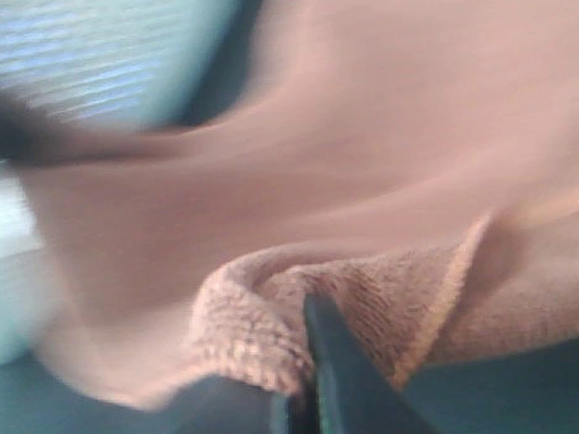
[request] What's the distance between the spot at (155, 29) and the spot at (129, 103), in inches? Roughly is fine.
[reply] About 2 in
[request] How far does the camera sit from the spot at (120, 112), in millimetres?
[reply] About 422 mm
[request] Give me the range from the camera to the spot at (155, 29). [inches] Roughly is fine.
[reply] About 17 in
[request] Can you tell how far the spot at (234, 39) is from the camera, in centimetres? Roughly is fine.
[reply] About 45 cm
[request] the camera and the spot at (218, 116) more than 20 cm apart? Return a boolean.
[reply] True
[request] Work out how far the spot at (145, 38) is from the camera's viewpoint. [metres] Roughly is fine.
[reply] About 0.42 m
